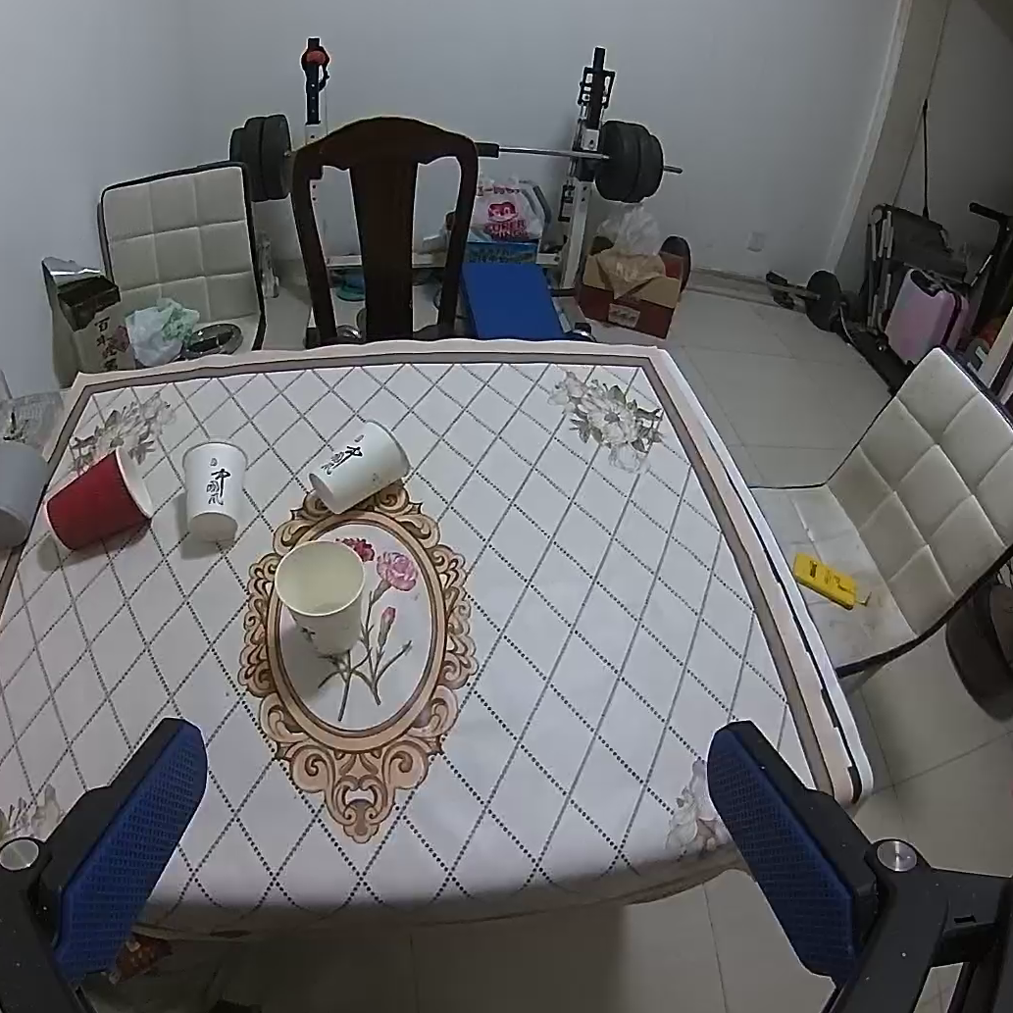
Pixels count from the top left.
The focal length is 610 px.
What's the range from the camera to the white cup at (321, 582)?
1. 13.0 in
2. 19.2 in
2.
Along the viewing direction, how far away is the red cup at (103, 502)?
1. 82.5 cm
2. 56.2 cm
2.
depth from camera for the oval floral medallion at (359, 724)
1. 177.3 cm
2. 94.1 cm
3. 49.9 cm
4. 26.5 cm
3.
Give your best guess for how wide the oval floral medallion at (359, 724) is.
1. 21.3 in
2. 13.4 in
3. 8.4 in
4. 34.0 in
3.
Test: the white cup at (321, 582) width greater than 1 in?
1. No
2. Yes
2.
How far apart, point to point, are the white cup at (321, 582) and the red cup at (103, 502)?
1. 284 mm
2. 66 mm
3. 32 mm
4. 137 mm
1.
